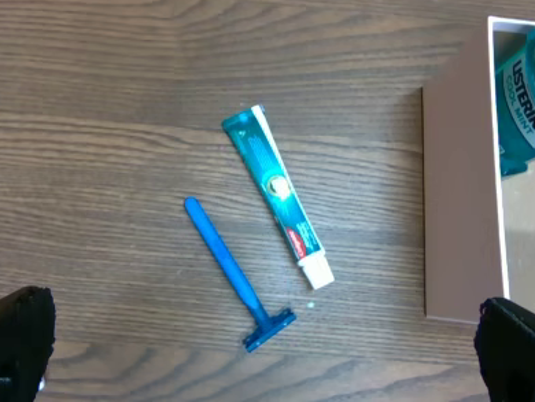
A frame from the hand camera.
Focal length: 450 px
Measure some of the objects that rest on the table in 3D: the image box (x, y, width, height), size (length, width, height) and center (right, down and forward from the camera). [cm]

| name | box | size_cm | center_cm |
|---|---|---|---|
| blue razor | [185, 198, 111, 155] | [11.0, 3.7, 1.6] | [-3.0, 4.8, 31.7] |
| toothpaste tube | [222, 106, 113, 183] | [13.9, 2.9, 2.2] | [0.7, -0.4, 32.7] |

